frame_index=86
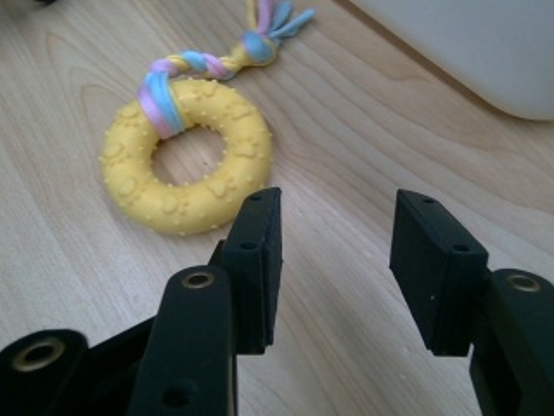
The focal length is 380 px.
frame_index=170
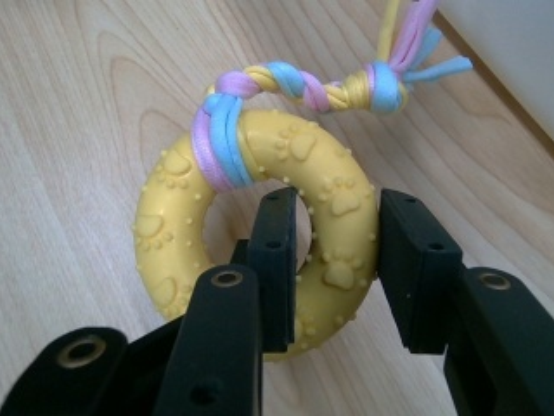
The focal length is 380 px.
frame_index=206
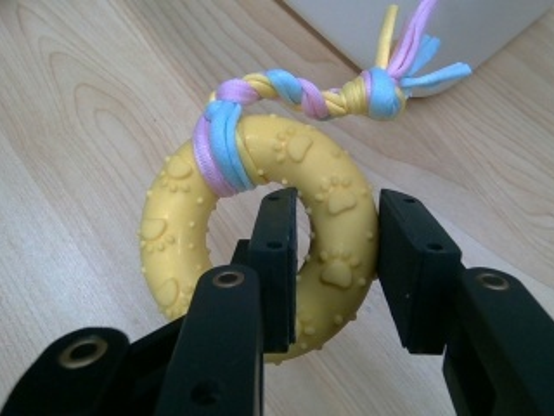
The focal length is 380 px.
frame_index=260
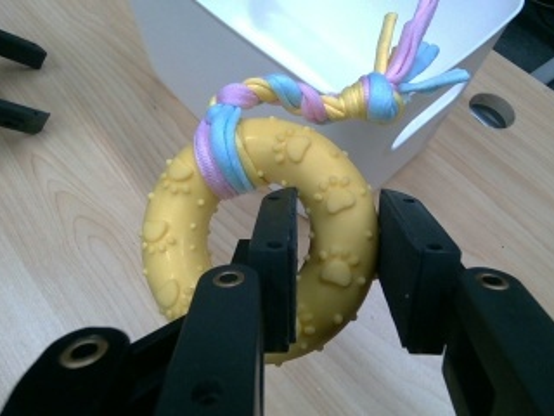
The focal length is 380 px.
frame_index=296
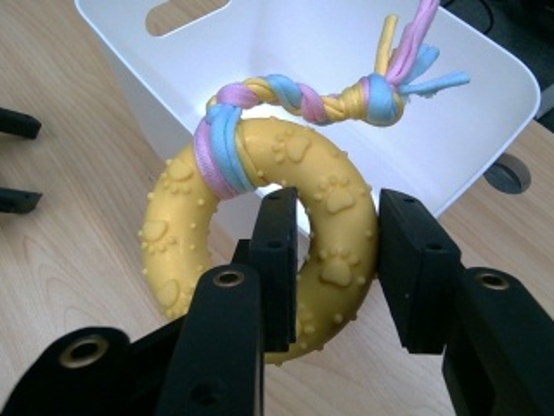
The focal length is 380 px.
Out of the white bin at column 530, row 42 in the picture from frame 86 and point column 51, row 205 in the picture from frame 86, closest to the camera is the white bin at column 530, row 42 in the picture from frame 86.
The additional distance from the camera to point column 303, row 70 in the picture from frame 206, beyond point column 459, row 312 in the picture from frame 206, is 159 mm.
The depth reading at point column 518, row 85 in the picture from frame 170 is 138 mm.
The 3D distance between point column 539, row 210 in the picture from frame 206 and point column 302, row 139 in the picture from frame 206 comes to 168 mm.
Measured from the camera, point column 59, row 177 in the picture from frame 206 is 204 mm away.
